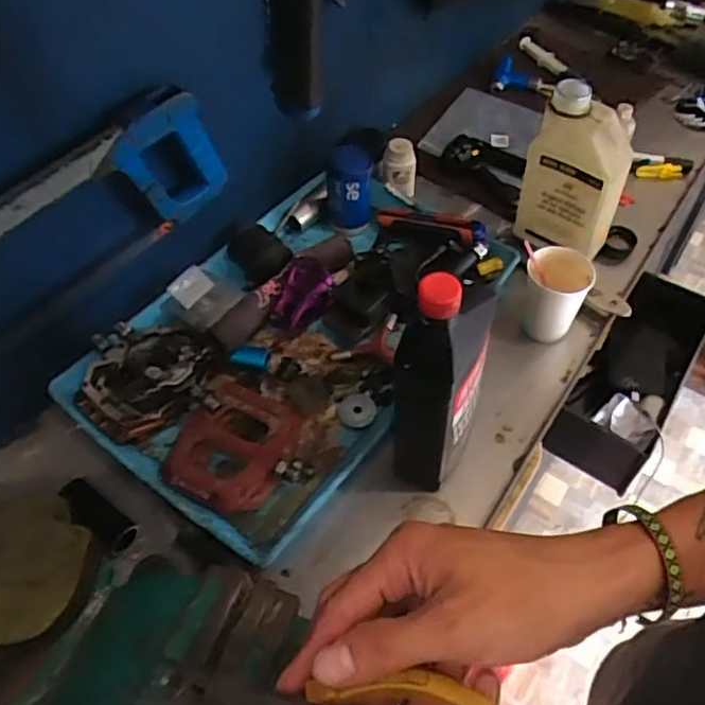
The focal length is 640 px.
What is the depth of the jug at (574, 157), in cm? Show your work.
Edges: (586, 82), (533, 239)
Actual size: about 19.0 cm
Size in pixels = sqrt((586 - 533)^2 + (239 - 82)^2) = 166 px
Depth = focal length * actual size / size in pixels = 640 * 19.0 / 166 = 73.3 cm
